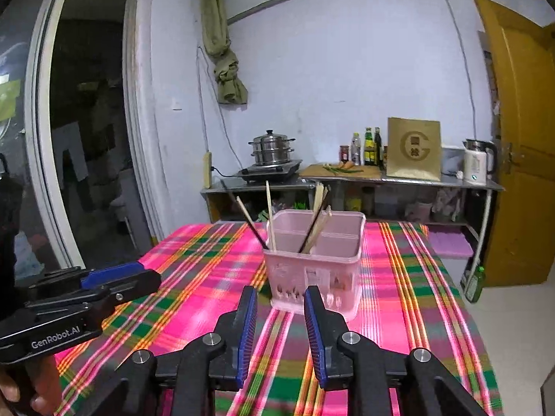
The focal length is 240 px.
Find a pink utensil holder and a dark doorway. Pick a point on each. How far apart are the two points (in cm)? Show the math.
Pink utensil holder: at (313, 272), depth ≈ 33.0 cm
Dark doorway: at (84, 149), depth ≈ 195.4 cm
Offset in the image plane ≈ 258.0 cm
Depth offset = 195.4 - 33.0 = 162.4 cm
Total distance = √(offset in the image plane² + depth offset²) = √(258.0² + 162.4²) = 304.9 cm
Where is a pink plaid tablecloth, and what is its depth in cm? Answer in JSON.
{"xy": [415, 283], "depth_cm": 38.3}
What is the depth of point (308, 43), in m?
1.261
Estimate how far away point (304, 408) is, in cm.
21.5
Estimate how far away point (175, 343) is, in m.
0.324
